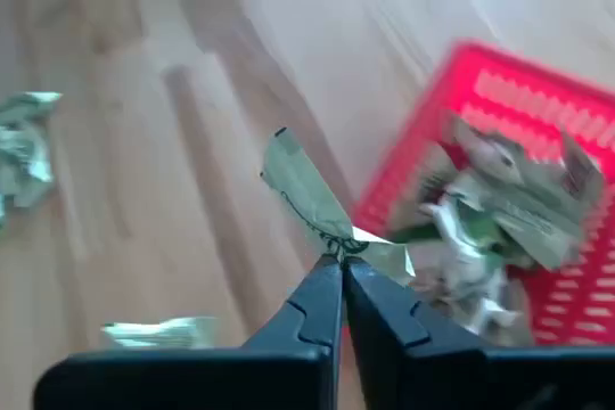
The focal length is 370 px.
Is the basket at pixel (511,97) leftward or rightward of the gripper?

Right.

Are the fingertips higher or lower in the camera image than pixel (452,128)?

Lower.

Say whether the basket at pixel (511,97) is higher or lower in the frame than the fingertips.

Higher.

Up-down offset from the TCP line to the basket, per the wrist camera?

Up 4 cm.

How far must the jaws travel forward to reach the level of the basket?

11 cm.

